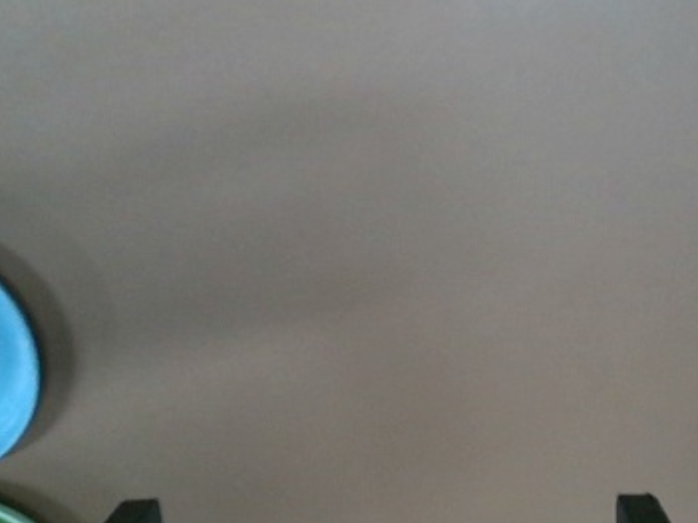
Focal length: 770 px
The camera is separated from the surface at (358, 386) by 58.8 centimetres.
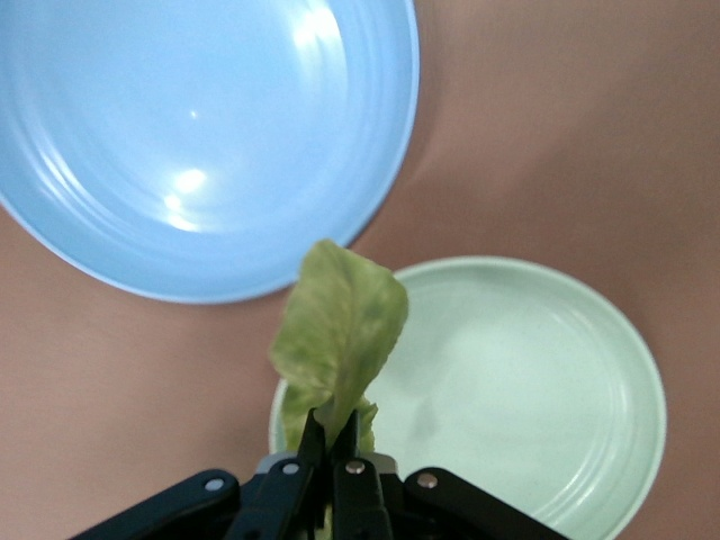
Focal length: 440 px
The camera is separated from the lettuce at (335, 338) by 15.6 centimetres.
